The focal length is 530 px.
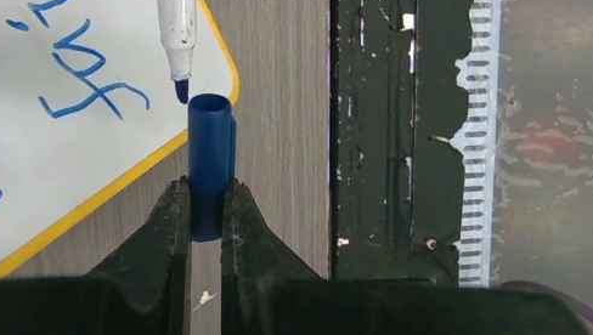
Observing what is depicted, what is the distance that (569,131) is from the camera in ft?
1.491

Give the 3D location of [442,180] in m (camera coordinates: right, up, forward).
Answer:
(0.113, -0.009, 0.439)

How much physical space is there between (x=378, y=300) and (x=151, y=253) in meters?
0.063

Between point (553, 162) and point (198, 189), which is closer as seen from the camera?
point (198, 189)

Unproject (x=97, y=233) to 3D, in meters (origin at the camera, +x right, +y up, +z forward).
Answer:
(-0.153, -0.051, 0.390)

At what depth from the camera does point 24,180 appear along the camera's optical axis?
0.217 meters

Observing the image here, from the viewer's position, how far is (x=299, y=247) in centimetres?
42.8

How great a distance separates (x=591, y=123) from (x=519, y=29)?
0.098 metres

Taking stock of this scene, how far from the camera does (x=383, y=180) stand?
16.97 inches

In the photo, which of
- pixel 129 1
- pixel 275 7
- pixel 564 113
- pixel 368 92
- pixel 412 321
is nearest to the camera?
pixel 412 321

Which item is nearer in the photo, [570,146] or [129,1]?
[129,1]

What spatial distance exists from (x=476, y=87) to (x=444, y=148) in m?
0.053

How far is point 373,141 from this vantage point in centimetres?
42.3

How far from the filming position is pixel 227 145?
0.433 ft

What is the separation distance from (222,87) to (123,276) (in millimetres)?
281

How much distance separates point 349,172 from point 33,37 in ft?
0.858

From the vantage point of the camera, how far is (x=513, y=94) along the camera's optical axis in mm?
438

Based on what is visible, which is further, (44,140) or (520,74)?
(520,74)

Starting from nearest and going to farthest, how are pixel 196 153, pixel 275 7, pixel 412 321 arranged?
pixel 412 321
pixel 196 153
pixel 275 7

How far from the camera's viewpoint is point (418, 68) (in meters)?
0.416

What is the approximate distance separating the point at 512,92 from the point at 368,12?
5.17 inches

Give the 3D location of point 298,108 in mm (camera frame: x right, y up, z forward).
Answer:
(0, 45, 405)

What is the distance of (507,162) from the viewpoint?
1.471 feet
